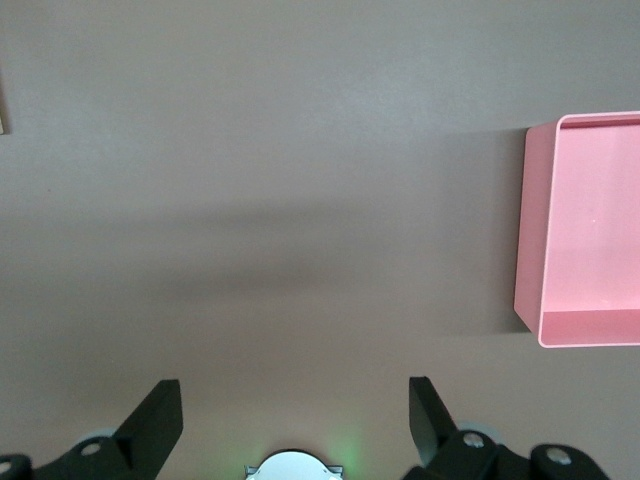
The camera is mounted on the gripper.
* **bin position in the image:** (531, 230)
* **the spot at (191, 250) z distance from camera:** 63.7 centimeters
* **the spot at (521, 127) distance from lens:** 57.7 centimeters
